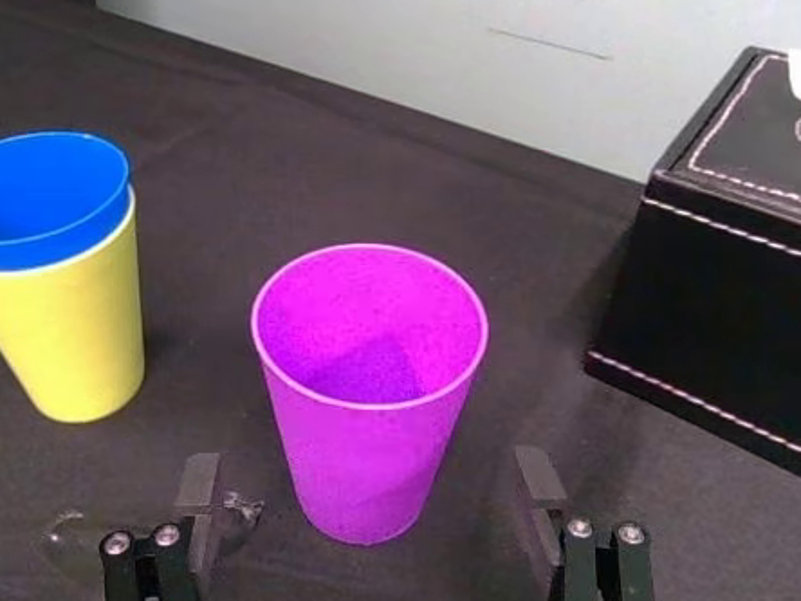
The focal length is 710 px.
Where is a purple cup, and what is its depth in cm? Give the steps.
Location: (372, 334)
Opposite edges: (348, 246), (419, 512)
Size in pixels = √((419 − 348)² + (512 − 246)²) = 275 px
Actual size ≈ 8.6 cm
Distance from the camera = focal length × actual size ÷ size in pixels = 710 × 8.6 ÷ 275 = 22.2 cm
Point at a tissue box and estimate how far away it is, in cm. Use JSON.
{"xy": [749, 316], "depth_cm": 22.7}
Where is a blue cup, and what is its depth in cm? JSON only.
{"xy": [22, 201], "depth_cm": 25.4}
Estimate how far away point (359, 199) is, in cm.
37.5
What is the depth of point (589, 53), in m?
0.62
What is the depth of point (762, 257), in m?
0.21
